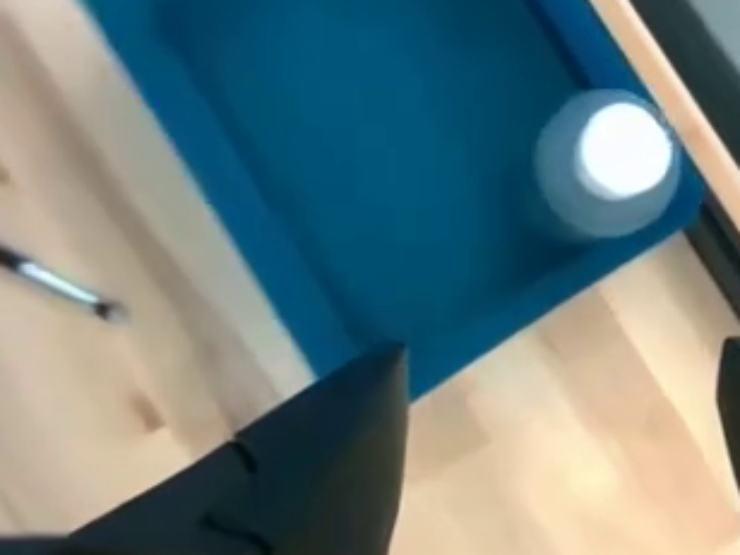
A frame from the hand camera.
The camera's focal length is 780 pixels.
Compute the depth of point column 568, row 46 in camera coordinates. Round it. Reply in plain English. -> 0.38 m.
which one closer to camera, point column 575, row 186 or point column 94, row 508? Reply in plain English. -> It looks like point column 575, row 186 is nearer.
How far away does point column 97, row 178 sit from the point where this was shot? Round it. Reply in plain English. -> 0.42 m, roughly.
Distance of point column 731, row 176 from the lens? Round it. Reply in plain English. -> About 0.38 m from the camera.
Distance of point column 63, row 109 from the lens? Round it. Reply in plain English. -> Its depth is about 0.42 m.
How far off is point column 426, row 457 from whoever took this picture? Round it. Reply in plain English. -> 0.40 m, roughly.
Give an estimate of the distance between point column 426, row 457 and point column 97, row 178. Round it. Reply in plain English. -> Best guess: 0.22 m.
